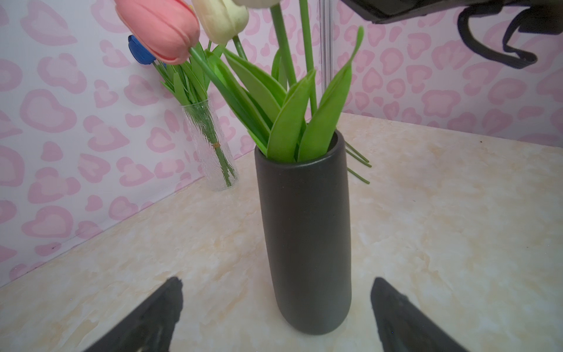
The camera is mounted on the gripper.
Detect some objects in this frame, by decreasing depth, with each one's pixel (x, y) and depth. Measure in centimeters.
1. clear glass vase: [220, 172], 48.0 cm
2. blue flower: [139, 52], 33.1 cm
3. green flower stem: [261, 140], 15.2 cm
4. dark gray vase: [305, 209], 14.0 cm
5. white tulip: [221, 20], 13.1 cm
6. pink tulip: [168, 29], 11.1 cm

